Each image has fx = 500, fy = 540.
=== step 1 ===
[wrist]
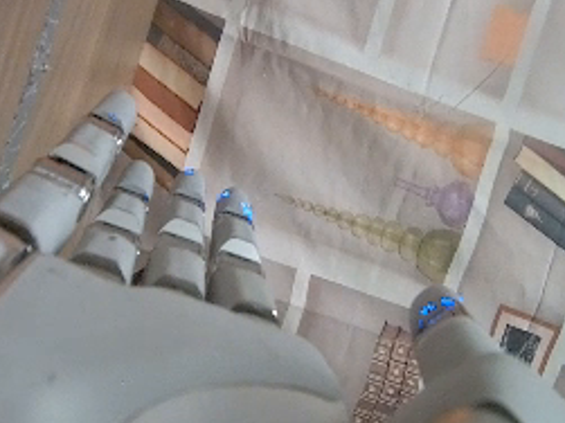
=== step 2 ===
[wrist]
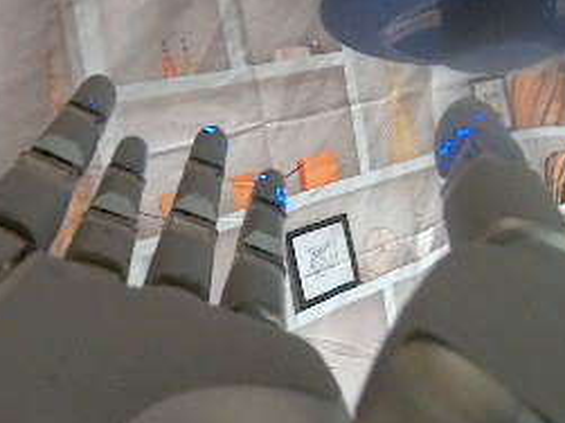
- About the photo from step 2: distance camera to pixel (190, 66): 57.6 cm.
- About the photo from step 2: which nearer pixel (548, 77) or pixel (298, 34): Pixel (298, 34).
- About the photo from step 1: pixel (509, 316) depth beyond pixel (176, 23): 8.3 cm.
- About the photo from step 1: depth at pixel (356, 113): 54.3 cm.
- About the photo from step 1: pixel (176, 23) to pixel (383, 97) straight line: 23.3 cm.
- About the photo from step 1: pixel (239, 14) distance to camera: 51.6 cm.
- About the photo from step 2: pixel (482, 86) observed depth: 84.5 cm.
